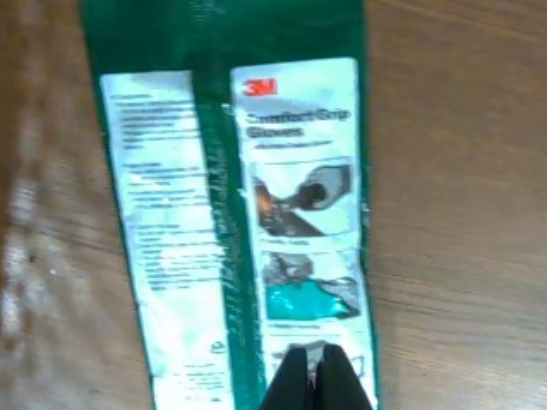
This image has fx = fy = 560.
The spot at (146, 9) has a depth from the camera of 27.8 cm.
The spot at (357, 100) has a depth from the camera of 27.3 cm.
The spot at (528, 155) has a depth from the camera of 27.1 cm.
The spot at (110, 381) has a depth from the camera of 35.9 cm.
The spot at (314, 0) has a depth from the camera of 26.3 cm.
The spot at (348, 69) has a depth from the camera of 26.9 cm.
